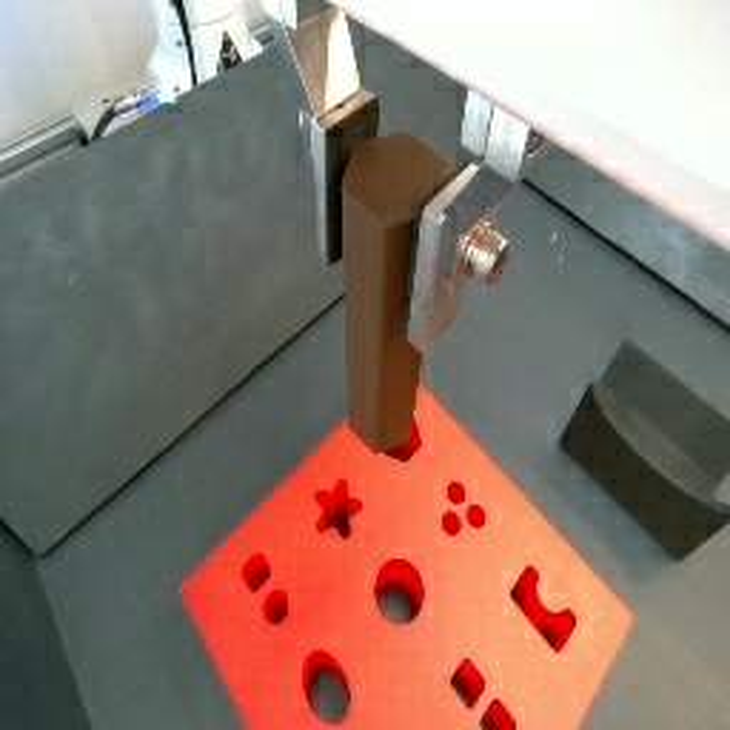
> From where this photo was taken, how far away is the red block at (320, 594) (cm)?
The depth is 31.7 cm.
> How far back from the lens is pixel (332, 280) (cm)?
I'd estimate 50.5 cm.
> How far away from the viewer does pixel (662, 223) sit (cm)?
Its depth is about 51.4 cm.
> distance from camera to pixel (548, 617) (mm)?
That's 315 mm.
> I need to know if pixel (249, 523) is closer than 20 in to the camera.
yes
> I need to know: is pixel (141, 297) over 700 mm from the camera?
no
